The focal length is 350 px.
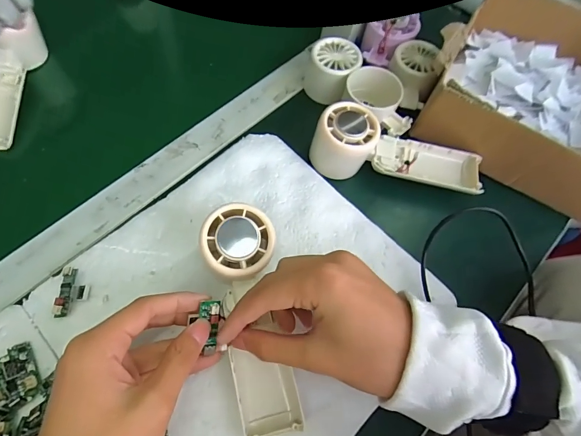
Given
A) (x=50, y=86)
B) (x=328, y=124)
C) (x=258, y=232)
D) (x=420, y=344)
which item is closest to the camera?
(x=420, y=344)

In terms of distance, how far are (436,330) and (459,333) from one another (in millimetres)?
14

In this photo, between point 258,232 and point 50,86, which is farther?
point 50,86

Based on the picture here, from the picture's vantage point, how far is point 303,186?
0.346 metres

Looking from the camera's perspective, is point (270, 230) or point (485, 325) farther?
point (270, 230)

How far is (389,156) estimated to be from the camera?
0.348 m

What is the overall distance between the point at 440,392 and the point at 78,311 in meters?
0.260

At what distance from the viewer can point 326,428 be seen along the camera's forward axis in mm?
261

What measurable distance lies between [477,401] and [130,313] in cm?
20.5

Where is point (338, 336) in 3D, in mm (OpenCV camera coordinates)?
(27, 69, 210)

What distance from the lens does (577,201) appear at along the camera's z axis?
356 millimetres

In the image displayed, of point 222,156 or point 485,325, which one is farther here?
point 222,156

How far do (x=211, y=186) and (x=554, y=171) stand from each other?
314 millimetres

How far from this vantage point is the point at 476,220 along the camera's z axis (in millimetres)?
369

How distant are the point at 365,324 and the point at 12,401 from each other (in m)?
0.235

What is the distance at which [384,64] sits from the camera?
407 millimetres

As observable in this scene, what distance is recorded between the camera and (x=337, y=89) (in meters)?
0.378

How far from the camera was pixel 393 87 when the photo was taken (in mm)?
396

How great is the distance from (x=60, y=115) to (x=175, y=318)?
0.359 meters

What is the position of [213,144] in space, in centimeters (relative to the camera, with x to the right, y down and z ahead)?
(-8.2, -7.7, 36.5)

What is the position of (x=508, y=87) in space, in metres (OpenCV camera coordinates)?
(0.221, -0.134, 0.384)

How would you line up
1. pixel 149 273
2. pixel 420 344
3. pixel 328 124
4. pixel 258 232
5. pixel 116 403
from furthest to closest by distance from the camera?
1. pixel 328 124
2. pixel 149 273
3. pixel 258 232
4. pixel 420 344
5. pixel 116 403

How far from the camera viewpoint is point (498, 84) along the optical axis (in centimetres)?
38.9
